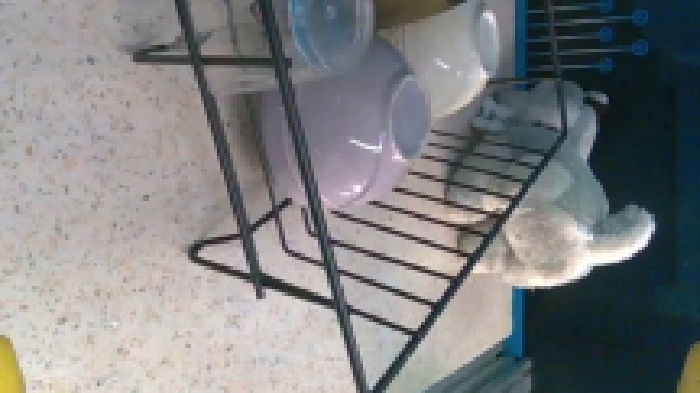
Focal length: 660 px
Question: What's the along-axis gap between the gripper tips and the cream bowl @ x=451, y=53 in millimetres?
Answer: 367 millimetres.

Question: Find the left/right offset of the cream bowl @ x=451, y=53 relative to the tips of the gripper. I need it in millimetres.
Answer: Right: 71 millimetres.

